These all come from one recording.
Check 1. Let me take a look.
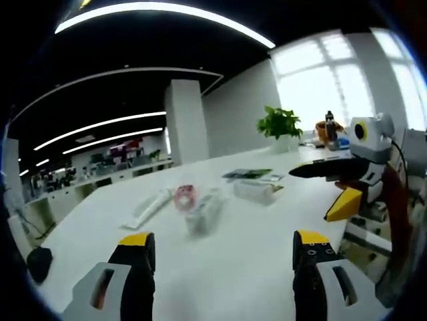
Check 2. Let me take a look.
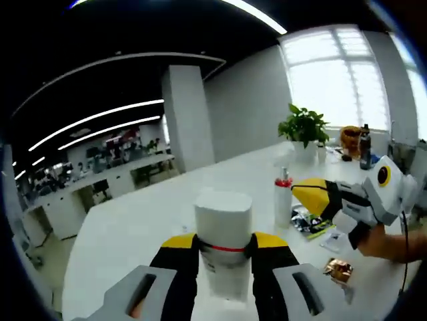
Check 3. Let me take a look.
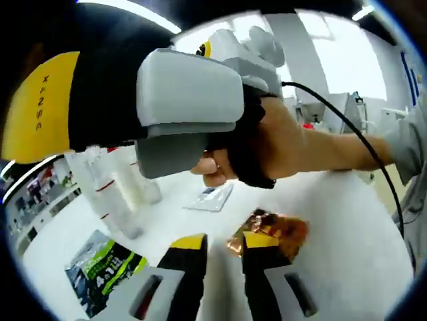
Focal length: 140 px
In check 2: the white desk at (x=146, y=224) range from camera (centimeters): 42.5
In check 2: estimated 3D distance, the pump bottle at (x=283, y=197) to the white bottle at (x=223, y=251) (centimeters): 25.3
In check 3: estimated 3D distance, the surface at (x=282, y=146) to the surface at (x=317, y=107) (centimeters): 213.3
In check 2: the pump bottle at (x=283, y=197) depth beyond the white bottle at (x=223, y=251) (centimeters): 20.7
